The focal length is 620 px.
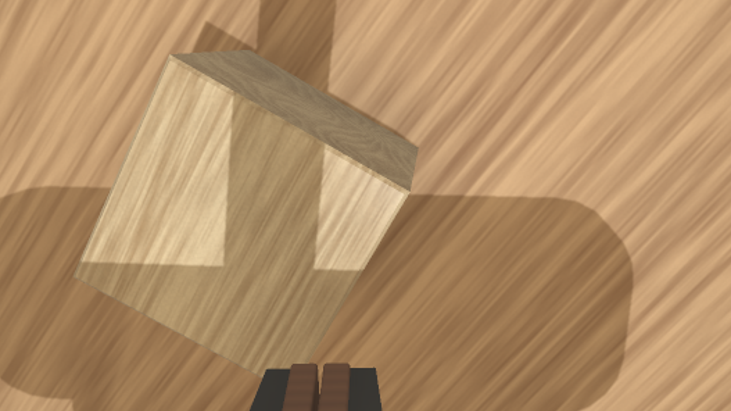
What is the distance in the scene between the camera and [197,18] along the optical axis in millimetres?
198

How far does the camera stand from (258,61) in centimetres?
18.8

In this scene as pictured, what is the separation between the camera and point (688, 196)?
194mm

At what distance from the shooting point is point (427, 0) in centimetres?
18.8

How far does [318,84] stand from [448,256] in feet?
0.23

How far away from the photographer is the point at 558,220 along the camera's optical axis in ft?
0.66

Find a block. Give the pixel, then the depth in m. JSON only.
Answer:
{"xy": [246, 208], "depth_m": 0.146}

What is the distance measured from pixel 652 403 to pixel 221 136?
0.17m

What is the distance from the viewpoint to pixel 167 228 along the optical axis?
0.492 ft

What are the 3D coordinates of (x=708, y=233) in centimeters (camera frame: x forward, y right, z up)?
(19.6, 11.1, -0.9)

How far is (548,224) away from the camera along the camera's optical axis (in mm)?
202

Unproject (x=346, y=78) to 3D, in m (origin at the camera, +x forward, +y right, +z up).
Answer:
(0.197, -0.006, 0.040)

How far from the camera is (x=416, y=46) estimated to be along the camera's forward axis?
19.2 centimetres
